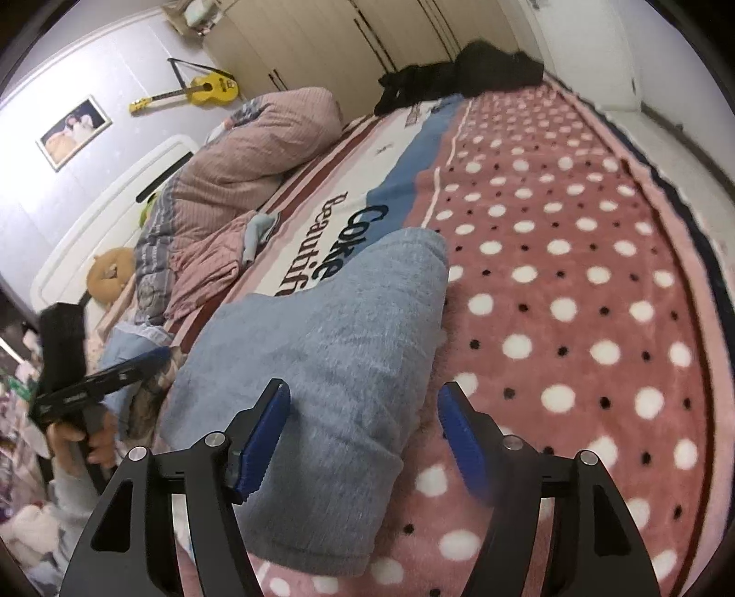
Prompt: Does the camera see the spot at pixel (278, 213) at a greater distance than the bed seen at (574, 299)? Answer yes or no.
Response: Yes

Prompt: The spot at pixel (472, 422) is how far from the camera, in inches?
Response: ~3.2 inches

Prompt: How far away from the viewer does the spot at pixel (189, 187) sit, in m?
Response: ~0.626 meters

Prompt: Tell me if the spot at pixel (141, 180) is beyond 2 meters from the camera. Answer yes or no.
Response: No

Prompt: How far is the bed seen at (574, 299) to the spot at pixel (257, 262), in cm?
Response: ~45.9 centimeters

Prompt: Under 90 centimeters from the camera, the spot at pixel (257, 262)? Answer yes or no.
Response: Yes

